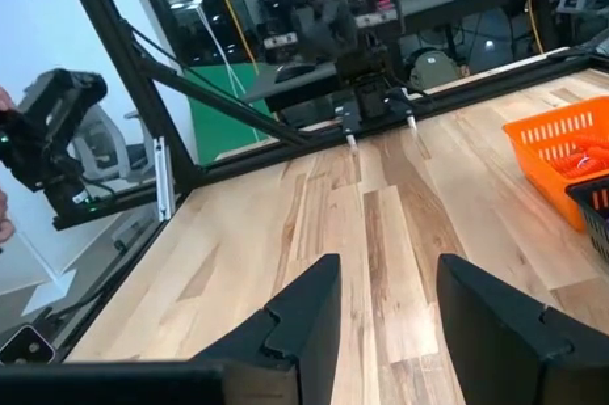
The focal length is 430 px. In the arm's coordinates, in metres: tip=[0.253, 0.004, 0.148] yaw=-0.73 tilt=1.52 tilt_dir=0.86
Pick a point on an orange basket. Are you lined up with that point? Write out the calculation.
Orange basket: pixel (603, 117)
Spot straight below the gripper: below the picture
Offset right in the picture ≈ 0.220 m
Offset up in the picture ≈ 0.339 m
Picture right, in the arm's axes = (cos(yaw), sin(yaw)) = (cos(-0.73), sin(-0.73)) = (0.745, -0.667)
Picture up, in the arm's axes = (-sin(yaw), cos(yaw)) = (0.667, 0.745)
Move = offset right × picture right + offset up × picture up = 0.220 × (0.745, -0.667) + 0.339 × (0.667, 0.745) = (0.390, 0.106) m
Target = tip + move = (0.253, 0.004) + (0.390, 0.106) = (0.643, 0.110) m
Distance to move = √(0.390² + 0.106²) = 0.404 m
Lined up (within 0.02 m)? 0.404 ≥ 0.02, so no
